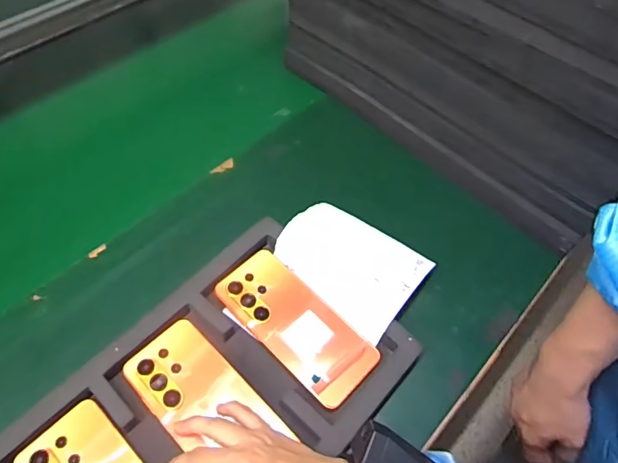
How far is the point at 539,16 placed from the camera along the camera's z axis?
433 mm

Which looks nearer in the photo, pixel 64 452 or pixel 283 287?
pixel 64 452

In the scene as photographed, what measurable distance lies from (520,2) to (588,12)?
0.199 ft

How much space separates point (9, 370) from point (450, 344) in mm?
439

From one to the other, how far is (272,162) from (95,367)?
1.034 ft

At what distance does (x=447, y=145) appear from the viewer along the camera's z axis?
59.5 cm

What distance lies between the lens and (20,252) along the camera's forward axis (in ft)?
2.971

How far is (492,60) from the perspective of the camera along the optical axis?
19.46 inches

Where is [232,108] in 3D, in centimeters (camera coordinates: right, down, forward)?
(-19.3, -30.9, 114.4)

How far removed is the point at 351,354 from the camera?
45.2 centimetres

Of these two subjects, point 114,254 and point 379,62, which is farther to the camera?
point 379,62

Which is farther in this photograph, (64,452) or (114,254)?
(114,254)

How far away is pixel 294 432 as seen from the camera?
0.406m

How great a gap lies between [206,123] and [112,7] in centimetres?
35.9

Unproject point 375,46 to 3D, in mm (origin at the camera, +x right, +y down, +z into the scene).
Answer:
(87, -242, 606)

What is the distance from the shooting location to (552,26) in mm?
432

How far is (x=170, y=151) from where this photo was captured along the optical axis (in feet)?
3.688

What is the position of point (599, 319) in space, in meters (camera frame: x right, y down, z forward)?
(0.255, 0.078, 0.418)

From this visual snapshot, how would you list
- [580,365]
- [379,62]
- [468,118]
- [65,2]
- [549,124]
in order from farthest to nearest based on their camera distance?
1. [65,2]
2. [379,62]
3. [468,118]
4. [549,124]
5. [580,365]

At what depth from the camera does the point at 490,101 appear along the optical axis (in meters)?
0.525

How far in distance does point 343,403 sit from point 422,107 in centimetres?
37.8

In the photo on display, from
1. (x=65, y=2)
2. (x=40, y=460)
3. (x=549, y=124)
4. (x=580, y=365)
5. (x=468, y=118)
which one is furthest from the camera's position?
(x=65, y=2)

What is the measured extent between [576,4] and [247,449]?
459 mm
